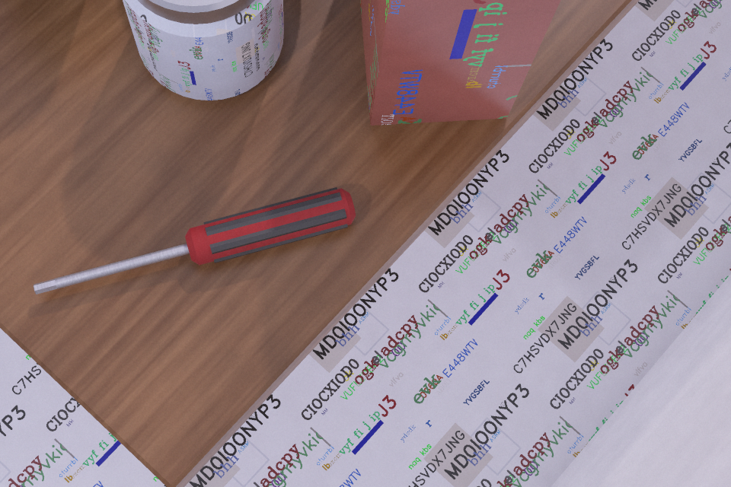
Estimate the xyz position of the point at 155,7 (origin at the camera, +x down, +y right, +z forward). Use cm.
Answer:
(-9.9, -8.8, 50.5)

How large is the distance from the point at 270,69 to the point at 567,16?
6.09 inches

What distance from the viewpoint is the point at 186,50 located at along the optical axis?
531mm

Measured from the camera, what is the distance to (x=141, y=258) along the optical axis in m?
0.558

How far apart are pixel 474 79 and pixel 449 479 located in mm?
900

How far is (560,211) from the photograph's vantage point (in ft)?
4.814

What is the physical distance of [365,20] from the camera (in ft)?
1.909

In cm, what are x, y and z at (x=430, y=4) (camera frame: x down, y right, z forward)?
(-9.3, 2.5, 46.8)

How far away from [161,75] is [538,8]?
19.2cm

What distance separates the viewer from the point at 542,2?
475 millimetres

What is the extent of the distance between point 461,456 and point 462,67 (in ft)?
2.999

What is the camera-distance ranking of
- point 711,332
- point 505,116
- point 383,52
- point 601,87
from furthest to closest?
point 601,87 > point 711,332 > point 505,116 > point 383,52

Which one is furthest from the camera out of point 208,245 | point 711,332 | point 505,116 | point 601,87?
point 601,87

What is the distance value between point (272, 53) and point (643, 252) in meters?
0.966

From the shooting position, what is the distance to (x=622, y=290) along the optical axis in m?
1.446

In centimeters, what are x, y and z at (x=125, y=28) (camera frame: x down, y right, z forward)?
(-10.7, -12.0, 60.1)

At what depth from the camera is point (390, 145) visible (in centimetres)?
59.2

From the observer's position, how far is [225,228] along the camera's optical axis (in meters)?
0.557

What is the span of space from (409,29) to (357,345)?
0.946 metres

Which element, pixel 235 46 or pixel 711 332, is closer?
pixel 235 46

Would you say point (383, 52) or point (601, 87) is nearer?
point (383, 52)

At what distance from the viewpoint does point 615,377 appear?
141.7cm
